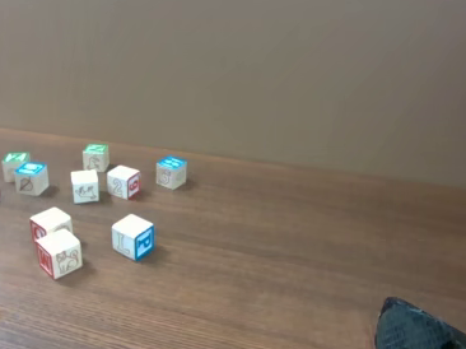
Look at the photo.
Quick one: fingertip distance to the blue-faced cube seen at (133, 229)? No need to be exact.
approximately 31 cm
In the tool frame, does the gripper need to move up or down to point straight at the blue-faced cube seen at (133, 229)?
down
